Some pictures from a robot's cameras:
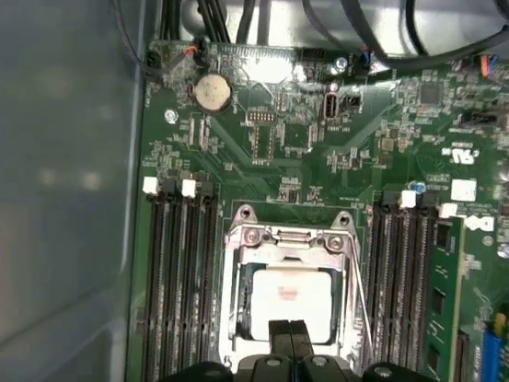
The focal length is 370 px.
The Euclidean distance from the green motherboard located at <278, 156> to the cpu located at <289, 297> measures 7.8cm.
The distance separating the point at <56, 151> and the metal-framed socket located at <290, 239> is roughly 12.1cm.
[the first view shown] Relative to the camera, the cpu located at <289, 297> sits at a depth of 19.9cm.
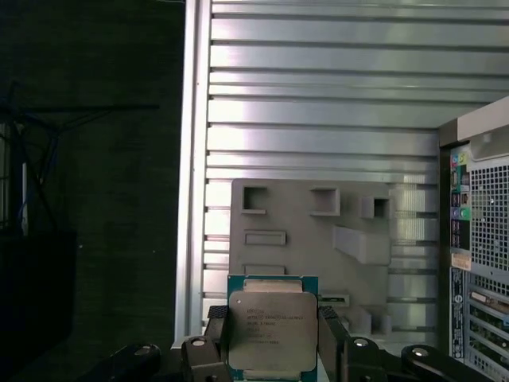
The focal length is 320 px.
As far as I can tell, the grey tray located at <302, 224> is 43.4cm from the camera.
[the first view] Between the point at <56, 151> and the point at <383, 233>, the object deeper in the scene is the point at <383, 233>.
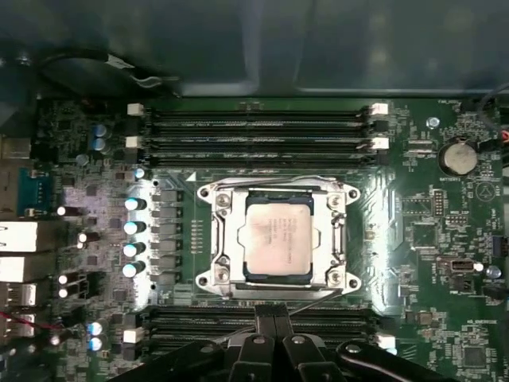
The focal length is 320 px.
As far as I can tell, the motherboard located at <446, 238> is 19.7cm from the camera.
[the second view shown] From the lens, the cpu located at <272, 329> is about 15.0cm away.
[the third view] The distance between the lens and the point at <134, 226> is 19.4cm.
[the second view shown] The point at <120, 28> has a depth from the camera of 129.1cm.
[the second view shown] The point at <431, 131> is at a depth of 44.4cm.
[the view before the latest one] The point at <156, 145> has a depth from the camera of 127.7cm.
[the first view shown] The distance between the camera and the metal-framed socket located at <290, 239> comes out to 20.1cm.
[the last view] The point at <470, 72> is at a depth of 17.3cm.
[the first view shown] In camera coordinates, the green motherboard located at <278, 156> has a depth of 20.7cm.
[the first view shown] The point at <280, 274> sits 19.9cm from the camera.
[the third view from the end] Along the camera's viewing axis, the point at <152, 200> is 19.7cm out.
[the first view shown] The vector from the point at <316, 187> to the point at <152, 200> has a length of 9.0cm.
